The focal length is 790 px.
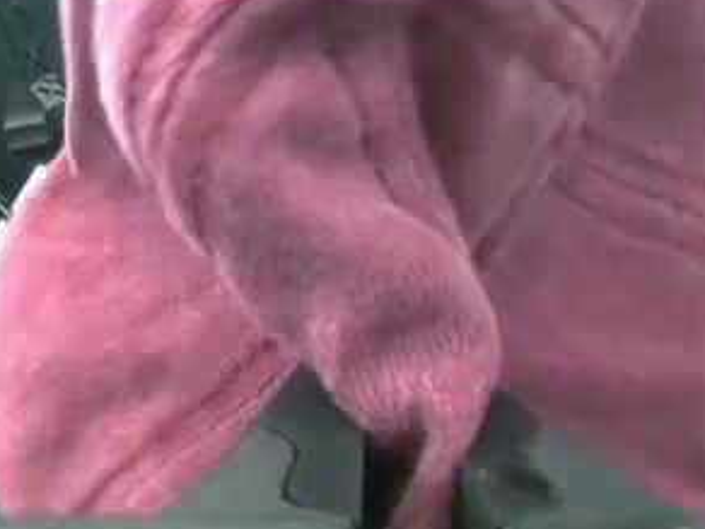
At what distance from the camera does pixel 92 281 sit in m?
0.105

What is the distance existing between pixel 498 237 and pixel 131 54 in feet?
0.162

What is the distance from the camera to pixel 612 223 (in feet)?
0.352

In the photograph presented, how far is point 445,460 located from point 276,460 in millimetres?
16

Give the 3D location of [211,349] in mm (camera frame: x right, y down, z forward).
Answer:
(-18, 10, 97)

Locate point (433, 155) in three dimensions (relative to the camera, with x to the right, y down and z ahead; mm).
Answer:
(9, -12, 89)

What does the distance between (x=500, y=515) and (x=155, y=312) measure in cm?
5.5

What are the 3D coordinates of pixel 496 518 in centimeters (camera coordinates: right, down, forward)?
(1.1, 1.9, 6.2)

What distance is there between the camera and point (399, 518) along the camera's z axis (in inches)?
2.91

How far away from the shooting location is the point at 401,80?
8.3cm

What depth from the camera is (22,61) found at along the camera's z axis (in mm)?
744

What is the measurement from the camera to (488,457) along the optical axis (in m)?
0.070

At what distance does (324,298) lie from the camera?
0.076m

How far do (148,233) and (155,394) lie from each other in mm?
21

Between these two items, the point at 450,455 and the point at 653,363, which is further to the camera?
the point at 653,363

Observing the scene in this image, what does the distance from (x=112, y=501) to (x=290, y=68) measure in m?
0.062

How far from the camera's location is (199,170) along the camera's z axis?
0.261 ft

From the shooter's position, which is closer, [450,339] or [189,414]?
[450,339]

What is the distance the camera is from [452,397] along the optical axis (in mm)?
74

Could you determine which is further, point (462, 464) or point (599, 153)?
point (599, 153)
